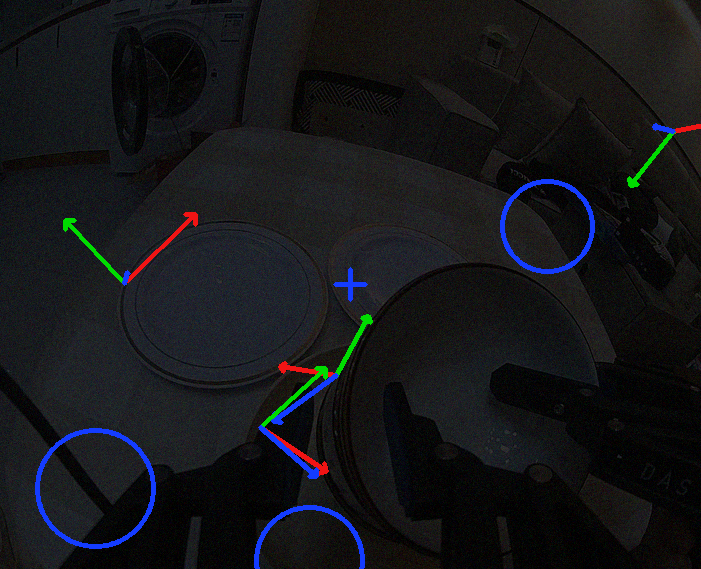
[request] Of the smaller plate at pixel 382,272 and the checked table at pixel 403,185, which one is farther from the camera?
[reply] The checked table.
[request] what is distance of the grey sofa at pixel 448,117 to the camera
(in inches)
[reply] Around 31.2 inches.
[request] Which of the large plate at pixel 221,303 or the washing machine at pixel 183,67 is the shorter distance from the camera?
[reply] The large plate.
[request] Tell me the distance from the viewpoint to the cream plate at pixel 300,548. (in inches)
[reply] Around 5.3 inches.
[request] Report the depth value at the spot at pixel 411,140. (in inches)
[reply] Around 43.6 inches.
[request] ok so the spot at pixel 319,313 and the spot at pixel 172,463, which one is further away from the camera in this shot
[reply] The spot at pixel 319,313.
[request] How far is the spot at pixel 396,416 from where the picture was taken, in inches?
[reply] Around 3.7 inches.
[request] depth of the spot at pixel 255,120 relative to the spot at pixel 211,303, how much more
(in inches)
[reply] Around 30.9 inches.
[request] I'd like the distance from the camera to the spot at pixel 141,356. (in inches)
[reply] Around 7.6 inches.
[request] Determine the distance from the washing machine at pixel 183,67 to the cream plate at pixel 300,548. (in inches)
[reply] Around 51.4 inches.
